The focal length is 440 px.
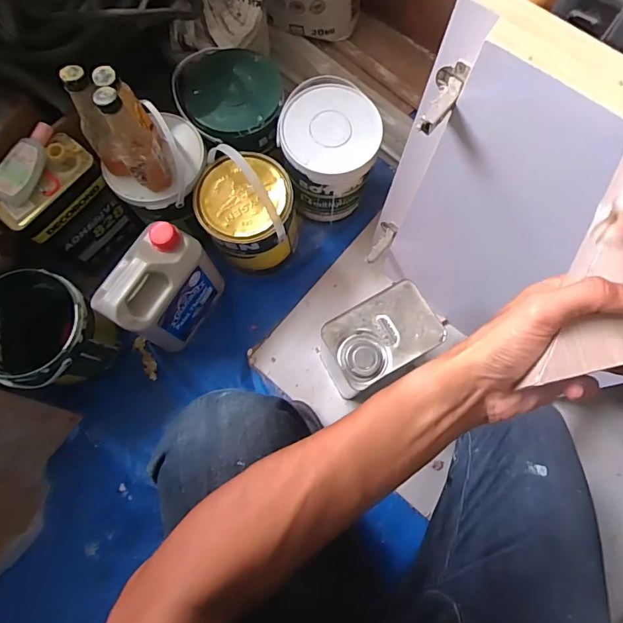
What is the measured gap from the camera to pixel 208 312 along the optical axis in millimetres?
828

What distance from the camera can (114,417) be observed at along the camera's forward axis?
0.824 m

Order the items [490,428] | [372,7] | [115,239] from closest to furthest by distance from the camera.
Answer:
[490,428]
[115,239]
[372,7]

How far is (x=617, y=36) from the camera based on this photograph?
0.380 m

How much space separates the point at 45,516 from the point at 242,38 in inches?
36.14

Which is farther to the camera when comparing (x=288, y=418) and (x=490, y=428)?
(x=490, y=428)

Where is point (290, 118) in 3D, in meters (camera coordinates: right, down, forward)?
(-0.034, -0.323, 0.725)

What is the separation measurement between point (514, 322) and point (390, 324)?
13.25 inches

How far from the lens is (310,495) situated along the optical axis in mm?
293

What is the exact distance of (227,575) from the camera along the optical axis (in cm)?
28.0

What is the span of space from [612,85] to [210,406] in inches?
17.02

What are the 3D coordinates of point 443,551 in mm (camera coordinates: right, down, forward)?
(154, 278, 536)

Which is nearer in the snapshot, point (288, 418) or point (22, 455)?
point (288, 418)

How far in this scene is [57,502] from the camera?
2.534 ft

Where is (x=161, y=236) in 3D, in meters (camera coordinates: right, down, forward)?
(-0.228, -0.114, 0.668)

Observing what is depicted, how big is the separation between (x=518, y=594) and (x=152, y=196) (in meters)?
0.725

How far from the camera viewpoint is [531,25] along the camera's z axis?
1.227ft

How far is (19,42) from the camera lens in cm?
62.7

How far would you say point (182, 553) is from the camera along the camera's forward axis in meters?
0.299

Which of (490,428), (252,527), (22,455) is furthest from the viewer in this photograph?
(22,455)

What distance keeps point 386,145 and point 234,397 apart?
2.273ft

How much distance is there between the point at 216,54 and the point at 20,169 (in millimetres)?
384

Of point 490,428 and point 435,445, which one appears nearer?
point 435,445
